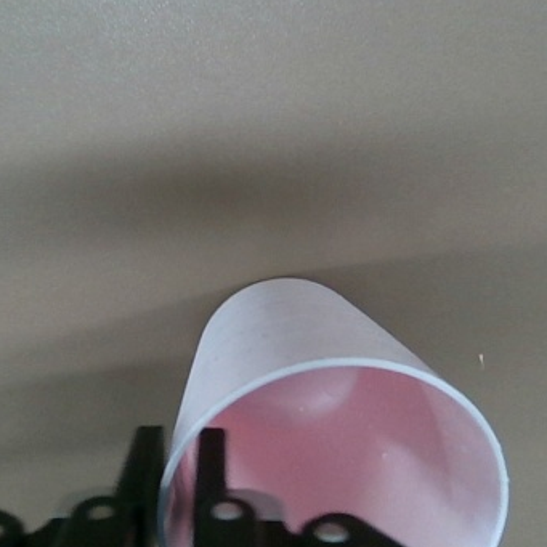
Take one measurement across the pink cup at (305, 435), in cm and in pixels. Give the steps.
Physical size ≈ 6.9 cm
Endpoints: (173, 443), (488, 425)
Apparent size = √((488 − 173)² + (443 − 425)²) = 316 px
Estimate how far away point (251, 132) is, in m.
0.193
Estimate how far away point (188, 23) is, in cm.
18.5
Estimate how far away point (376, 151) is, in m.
0.197
